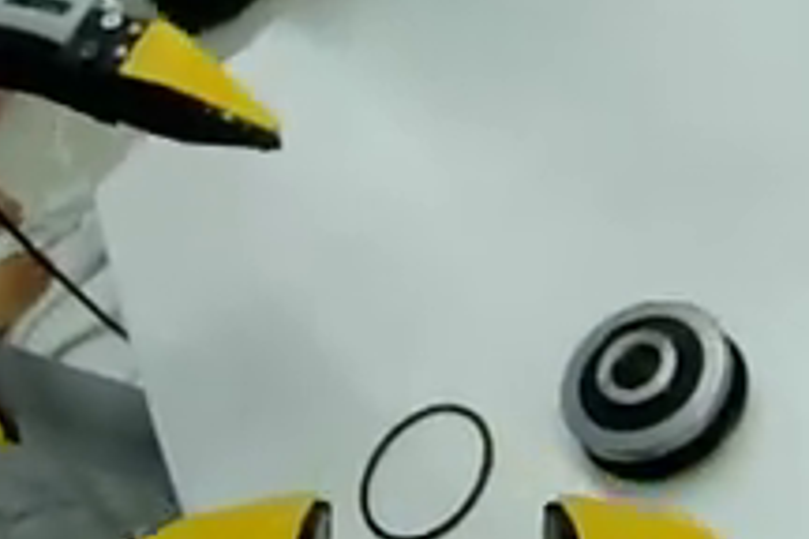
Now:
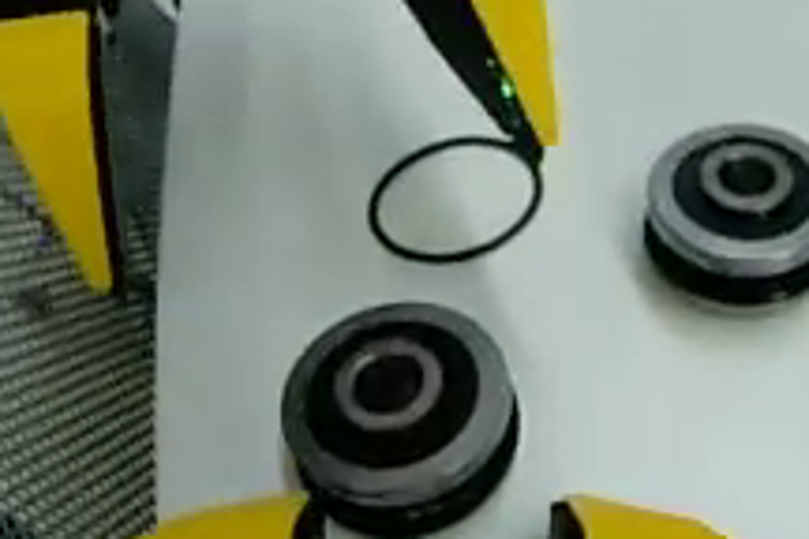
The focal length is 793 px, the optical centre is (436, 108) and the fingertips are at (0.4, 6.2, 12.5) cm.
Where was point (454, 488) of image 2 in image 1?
out of view
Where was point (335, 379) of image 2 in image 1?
out of view
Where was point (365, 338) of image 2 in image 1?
out of view
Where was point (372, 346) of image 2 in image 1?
out of view
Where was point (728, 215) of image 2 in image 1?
[636, 409]
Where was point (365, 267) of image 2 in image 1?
out of view
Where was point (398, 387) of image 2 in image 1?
out of view
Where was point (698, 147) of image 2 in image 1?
[588, 360]
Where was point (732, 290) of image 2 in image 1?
[666, 466]
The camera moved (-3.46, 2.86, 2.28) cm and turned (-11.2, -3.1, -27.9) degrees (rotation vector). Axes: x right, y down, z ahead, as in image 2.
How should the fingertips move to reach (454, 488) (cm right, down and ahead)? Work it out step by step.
Same point in image 1: out of view, so can't triangulate
Depth ≈ 11.9 cm
Right of the camera ≈ 0.3 cm
Down from the camera ≈ 6.2 cm
Offset = (right, down, depth) - fingertips = (0.3, 6.2, 11.9) - (0.4, 6.2, 12.5) = (-0.1, 0.0, -0.6) cm
Is that point where the fingertips would close? yes
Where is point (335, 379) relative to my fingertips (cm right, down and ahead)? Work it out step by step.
Same point in image 1: out of view, so can't triangulate
Depth ≈ 13.5 cm
Right of the camera ≈ -1.8 cm
Down from the camera ≈ 4.8 cm
Offset = (right, down, depth) - fingertips = (-1.8, 4.8, 13.5) - (0.4, 6.2, 12.5) = (-2.2, -1.4, 1.0) cm
Is that point where the fingertips would close? maybe
